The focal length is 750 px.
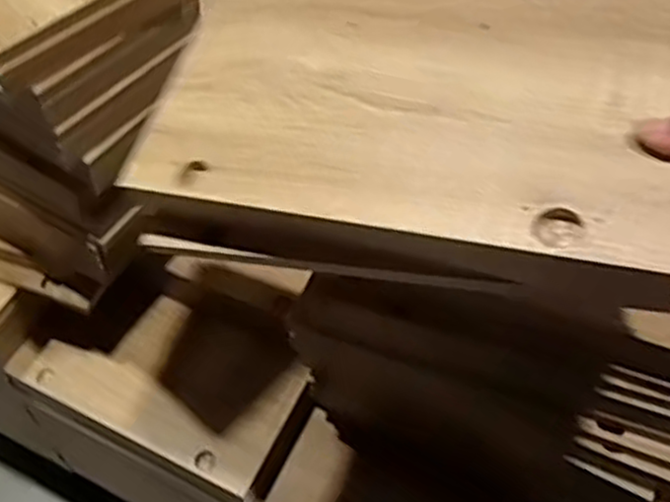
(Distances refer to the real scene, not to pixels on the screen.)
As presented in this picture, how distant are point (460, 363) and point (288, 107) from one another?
0.31 m

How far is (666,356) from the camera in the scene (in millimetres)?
634

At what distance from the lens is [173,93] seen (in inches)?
22.47

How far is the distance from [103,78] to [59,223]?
205mm

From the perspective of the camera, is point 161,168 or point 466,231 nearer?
point 466,231

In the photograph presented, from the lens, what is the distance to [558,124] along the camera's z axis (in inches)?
18.40

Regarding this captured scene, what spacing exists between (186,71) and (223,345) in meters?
0.46

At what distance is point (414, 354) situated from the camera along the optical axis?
73.1 centimetres

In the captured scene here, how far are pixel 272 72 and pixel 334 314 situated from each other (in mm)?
256

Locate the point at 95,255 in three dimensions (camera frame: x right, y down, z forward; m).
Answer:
(-0.257, 0.005, 0.781)

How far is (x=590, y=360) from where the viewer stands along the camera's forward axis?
66.6cm

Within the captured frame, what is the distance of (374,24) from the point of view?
0.55 meters

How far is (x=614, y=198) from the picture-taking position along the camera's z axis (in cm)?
43.5

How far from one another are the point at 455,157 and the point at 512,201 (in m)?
0.05

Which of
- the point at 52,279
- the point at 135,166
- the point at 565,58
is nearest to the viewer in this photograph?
the point at 565,58

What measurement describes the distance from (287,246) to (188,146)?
10.5 centimetres

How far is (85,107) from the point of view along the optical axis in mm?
626

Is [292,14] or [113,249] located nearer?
[292,14]

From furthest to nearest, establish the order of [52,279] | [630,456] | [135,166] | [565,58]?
1. [52,279]
2. [630,456]
3. [135,166]
4. [565,58]

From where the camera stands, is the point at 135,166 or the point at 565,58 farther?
the point at 135,166

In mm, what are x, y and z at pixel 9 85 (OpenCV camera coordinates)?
(-259, -132, 569)

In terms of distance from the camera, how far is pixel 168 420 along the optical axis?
0.91 meters

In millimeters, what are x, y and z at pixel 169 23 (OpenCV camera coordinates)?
(-152, -210, 674)
